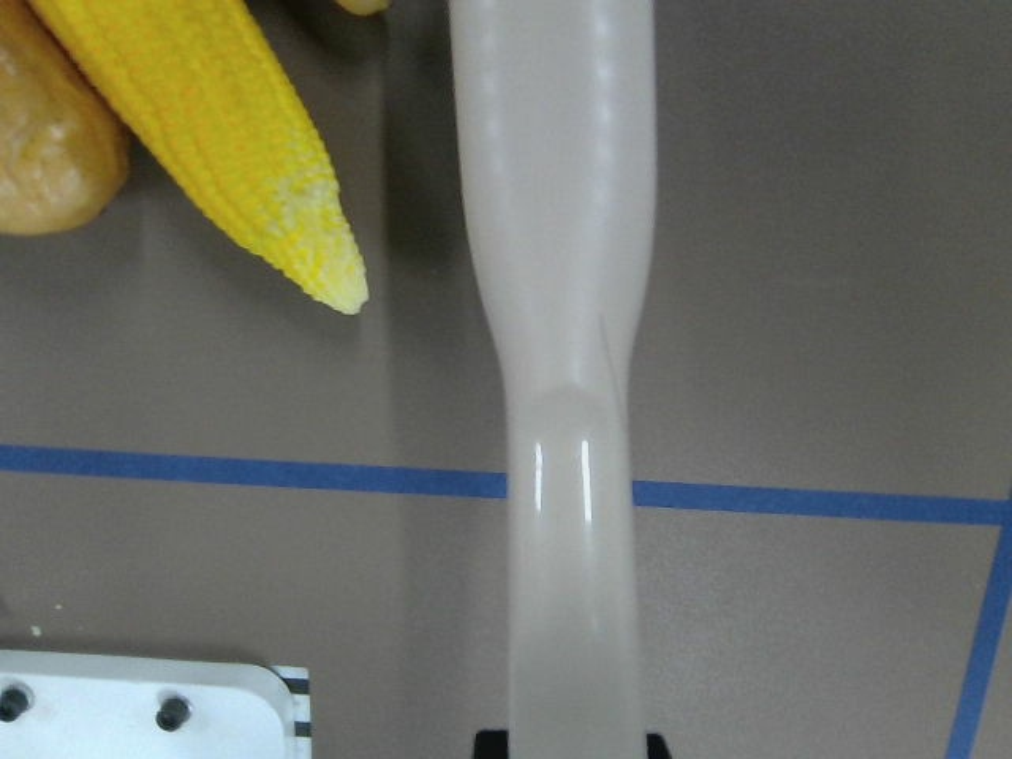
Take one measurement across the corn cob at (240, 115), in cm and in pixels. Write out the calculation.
Actual span ≈ 4.2 cm
Endpoints: (172, 174), (287, 77)
Span in the image = √((287 − 172)² + (174 − 77)²) = 150 px
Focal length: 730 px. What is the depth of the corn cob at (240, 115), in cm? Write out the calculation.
Distance from the camera = focal length × actual span / span in the image = 730 × 4.2 / 150 = 20.4 cm
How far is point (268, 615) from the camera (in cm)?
27.9
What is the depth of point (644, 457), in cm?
26.3
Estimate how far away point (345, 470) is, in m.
0.27
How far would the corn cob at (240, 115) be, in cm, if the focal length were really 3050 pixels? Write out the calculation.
Distance from the camera = focal length × actual span / span in the image = 3050 × 4.2 / 150 = 85.4 cm
